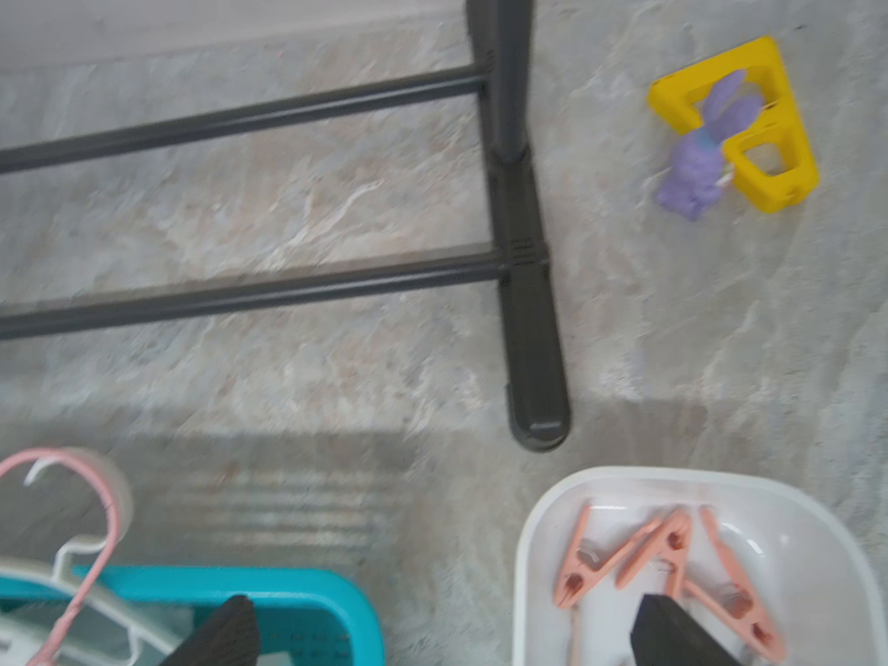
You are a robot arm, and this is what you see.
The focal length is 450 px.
Which way the white tray @ column 803, row 558 moves to reach the salmon-pink clothespin @ column 665, row 544, left or right in the image: left.
direction to move the peach clothespin @ column 577, row 577 to reach the white tray @ column 803, row 558, left or right: right
